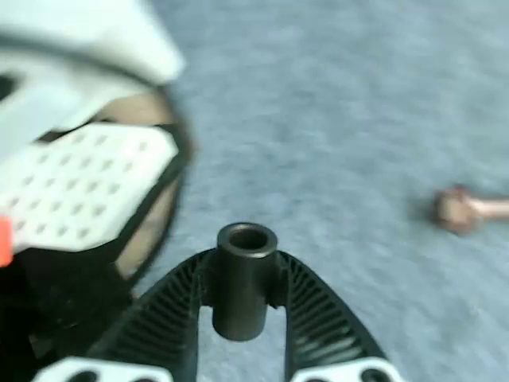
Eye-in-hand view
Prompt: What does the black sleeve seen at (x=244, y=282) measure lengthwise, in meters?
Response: Roughly 0.04 m

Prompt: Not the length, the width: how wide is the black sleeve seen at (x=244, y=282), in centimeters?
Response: Roughly 2 cm

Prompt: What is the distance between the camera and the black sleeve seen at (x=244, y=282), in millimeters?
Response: Roughly 107 mm

